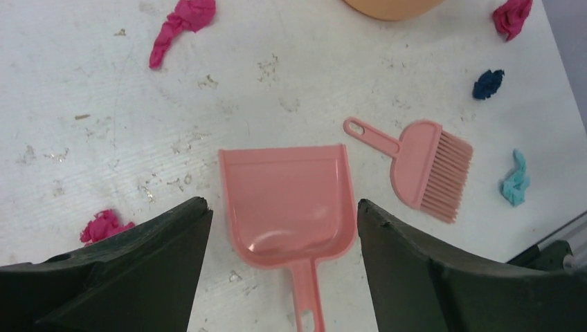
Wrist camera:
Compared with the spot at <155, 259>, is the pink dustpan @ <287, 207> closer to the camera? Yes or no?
no

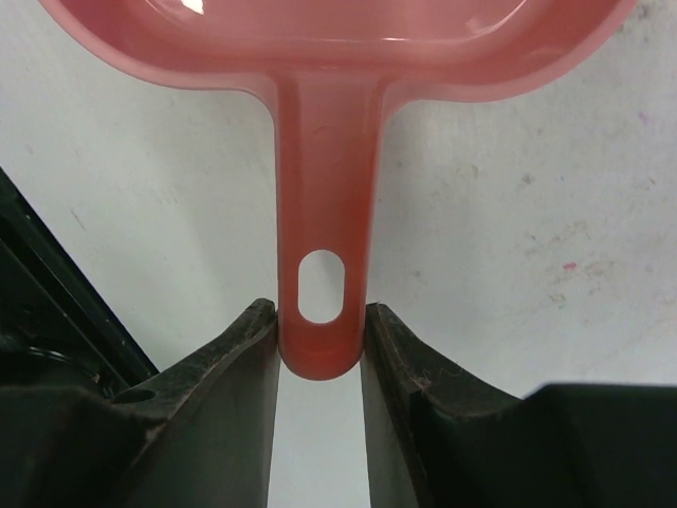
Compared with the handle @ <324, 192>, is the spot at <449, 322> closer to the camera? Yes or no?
no

